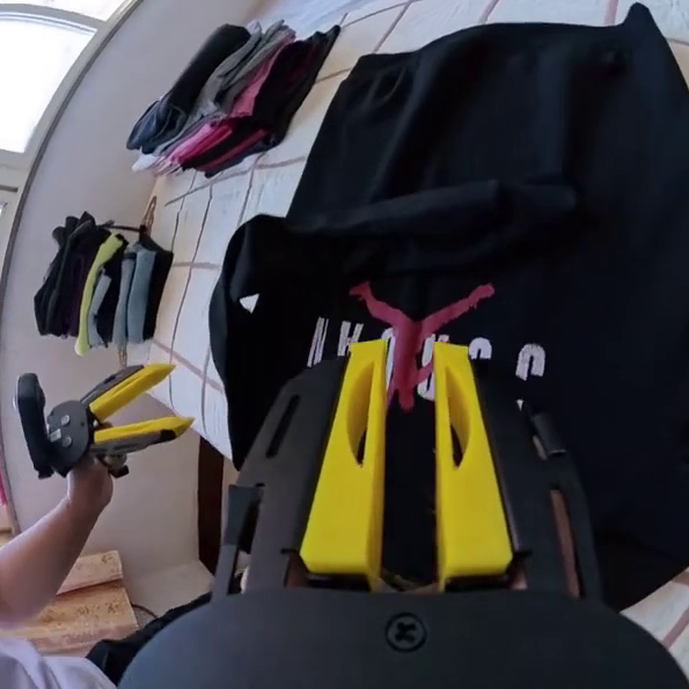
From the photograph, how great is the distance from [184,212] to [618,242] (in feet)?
2.791

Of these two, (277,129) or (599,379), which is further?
(277,129)

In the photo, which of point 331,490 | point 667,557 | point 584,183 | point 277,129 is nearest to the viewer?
point 331,490

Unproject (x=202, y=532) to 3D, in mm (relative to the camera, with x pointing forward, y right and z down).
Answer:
(1433, -776, 917)

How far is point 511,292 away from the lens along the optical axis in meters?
0.234

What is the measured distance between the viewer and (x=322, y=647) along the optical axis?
0.038m

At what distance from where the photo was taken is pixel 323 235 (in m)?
0.308

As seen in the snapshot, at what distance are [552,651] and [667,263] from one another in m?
0.262

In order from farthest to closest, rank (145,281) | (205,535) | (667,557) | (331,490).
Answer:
(205,535), (145,281), (667,557), (331,490)

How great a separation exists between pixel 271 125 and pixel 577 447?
0.604m

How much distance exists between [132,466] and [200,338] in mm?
1069

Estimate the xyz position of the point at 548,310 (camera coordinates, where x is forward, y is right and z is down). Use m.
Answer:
(0.212, 0.151, -0.029)

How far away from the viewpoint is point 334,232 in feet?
0.980

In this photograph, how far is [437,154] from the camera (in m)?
0.296

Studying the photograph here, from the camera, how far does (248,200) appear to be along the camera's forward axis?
523mm

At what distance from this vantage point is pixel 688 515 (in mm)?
105

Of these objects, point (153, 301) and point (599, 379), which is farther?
point (153, 301)

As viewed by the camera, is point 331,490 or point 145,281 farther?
point 145,281

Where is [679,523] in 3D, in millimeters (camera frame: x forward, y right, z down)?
(109, 208, 109)

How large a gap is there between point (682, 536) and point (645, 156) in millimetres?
297

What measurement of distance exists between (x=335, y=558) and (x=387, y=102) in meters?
0.448

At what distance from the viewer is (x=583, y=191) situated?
0.203 meters

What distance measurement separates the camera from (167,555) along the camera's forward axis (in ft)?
4.335
